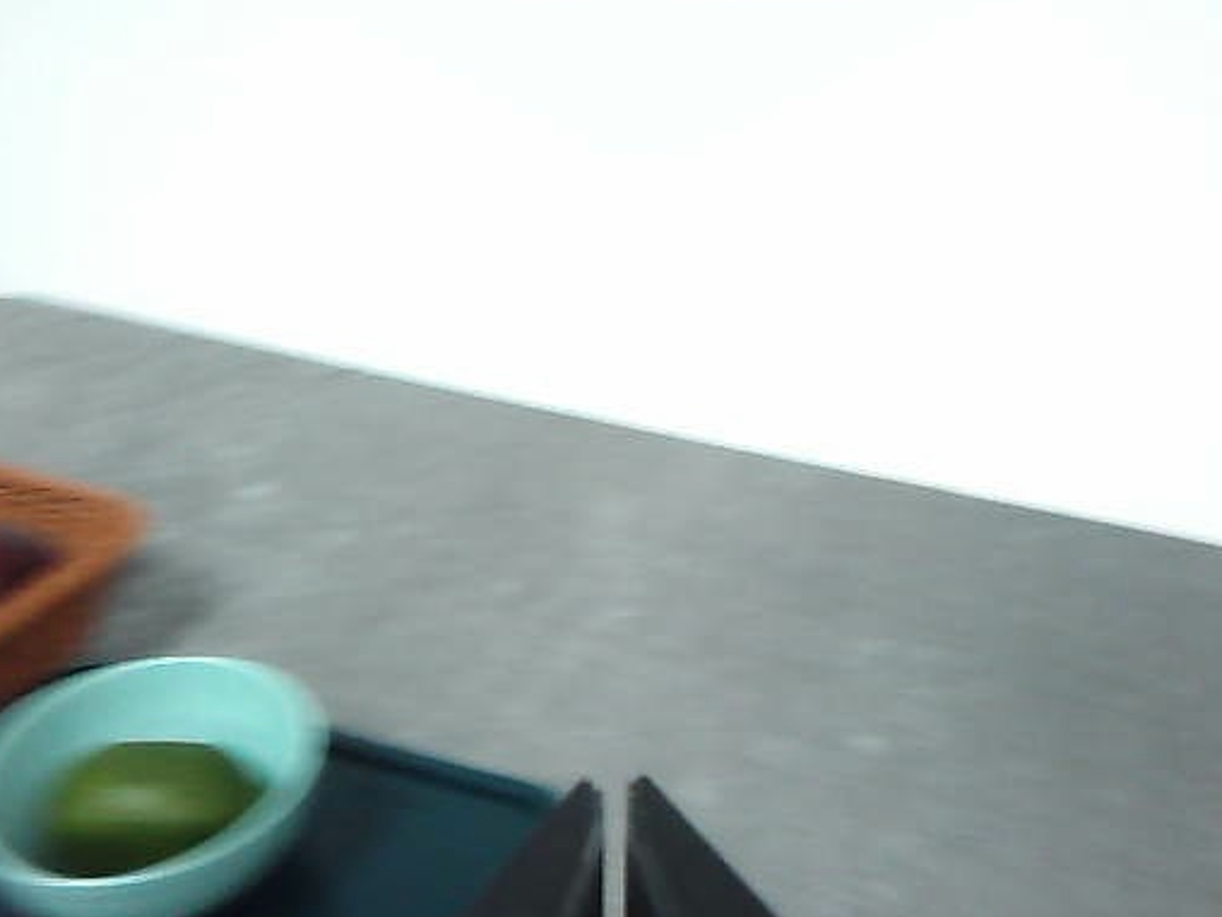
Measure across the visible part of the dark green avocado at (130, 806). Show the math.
Real size: about 7.9 cm
Edge pixels: (37, 845), (234, 763)
Size in pixels = sqrt((234 - 37)^2 + (845 - 763)^2) = 213 px
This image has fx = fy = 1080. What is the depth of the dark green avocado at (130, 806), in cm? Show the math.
Distance = focal length * real size / size in pixels = 1080 * 7.9 / 213 = 40.1 cm
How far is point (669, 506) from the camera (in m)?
0.686
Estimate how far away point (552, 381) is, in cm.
78.3
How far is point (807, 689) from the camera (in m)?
0.541
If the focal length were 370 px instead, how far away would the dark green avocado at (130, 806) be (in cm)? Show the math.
Distance = focal length * real size / size in pixels = 370 * 7.9 / 213 = 13.7 cm
